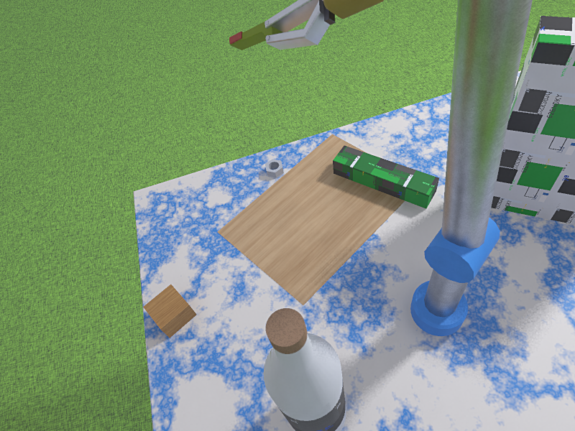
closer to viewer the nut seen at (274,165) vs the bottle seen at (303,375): the bottle
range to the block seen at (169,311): 62.6 centimeters
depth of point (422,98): 205.7 centimeters
